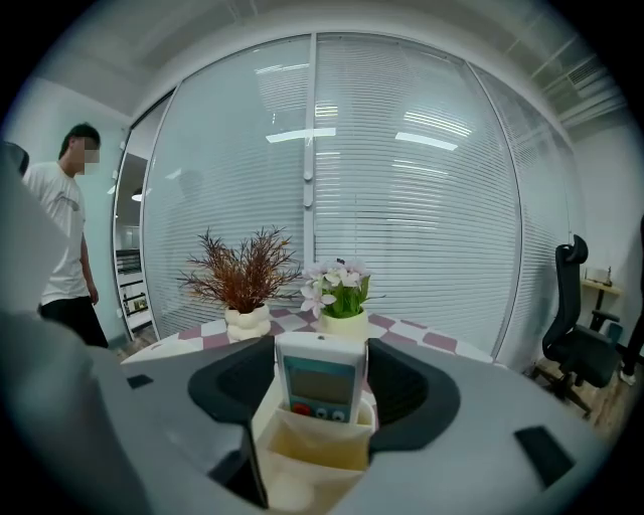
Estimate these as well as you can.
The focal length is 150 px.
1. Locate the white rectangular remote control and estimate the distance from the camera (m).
column 319, row 381, 0.080m
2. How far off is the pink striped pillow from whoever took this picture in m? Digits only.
Can't see any pink striped pillow.
